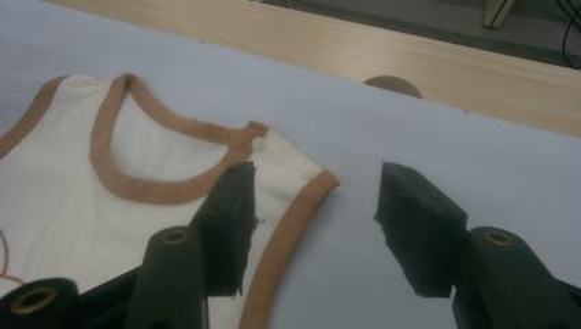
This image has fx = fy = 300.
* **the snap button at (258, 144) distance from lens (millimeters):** 181
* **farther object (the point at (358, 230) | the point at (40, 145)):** point at (40, 145)
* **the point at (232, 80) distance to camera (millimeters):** 217
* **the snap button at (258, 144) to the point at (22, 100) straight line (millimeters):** 180
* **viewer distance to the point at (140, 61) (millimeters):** 232
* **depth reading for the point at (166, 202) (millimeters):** 165
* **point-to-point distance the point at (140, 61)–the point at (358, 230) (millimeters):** 206
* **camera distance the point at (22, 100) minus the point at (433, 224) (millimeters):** 144
